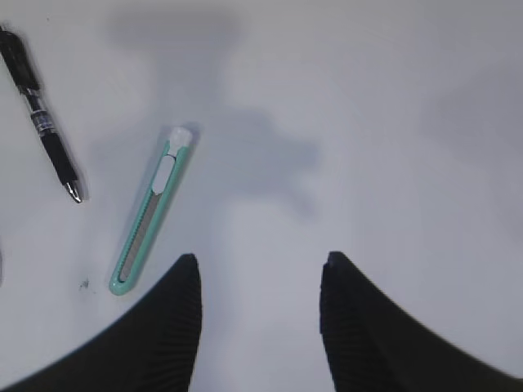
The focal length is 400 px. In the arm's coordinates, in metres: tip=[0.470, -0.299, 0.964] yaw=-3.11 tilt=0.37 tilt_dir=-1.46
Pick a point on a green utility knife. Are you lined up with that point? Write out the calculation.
Green utility knife: at (145, 224)
Spot straight below the gripper: (261, 201)
Error right in the image ≈ -0.084 m
Error up in the image ≈ -0.015 m
Image right, in the arm's axes = (cos(yaw), sin(yaw)) = (cos(-3.11), sin(-3.11)) = (-1.000, -0.032)
Image up, in the arm's axes = (-sin(yaw), cos(yaw)) = (0.032, -1.000)
Move = error right * image right + error up * image up = -0.084 * (-1.000, -0.032) + (-0.015) * (0.032, -1.000) = (0.084, 0.018) m
Target = tip + move = (0.470, -0.299) + (0.084, 0.018) = (0.554, -0.281) m
Distance to move = sqrt(0.084^2 + 0.018^2) = 0.086 m
Lined up (within 0.02 m)? 0.086 >= 0.02, so no
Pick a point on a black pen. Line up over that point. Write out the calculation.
Black pen: at (11, 46)
Spot straight below the gripper: (261, 201)
Error right in the image ≈ -0.182 m
Error up in the image ≈ 0.114 m
Image right, in the arm's axes = (cos(yaw), sin(yaw)) = (cos(-3.11), sin(-3.11)) = (-1.000, -0.032)
Image up, in the arm's axes = (-sin(yaw), cos(yaw)) = (0.032, -1.000)
Move = error right * image right + error up * image up = -0.182 * (-1.000, -0.032) + 0.114 * (0.032, -1.000) = (0.186, -0.108) m
Target = tip + move = (0.470, -0.299) + (0.186, -0.108) = (0.656, -0.407) m
Distance to move = sqrt(0.186^2 + (-0.108)^2) = 0.215 m
Lined up before moving (within 0.02 m)? 0.215 >= 0.02, so no
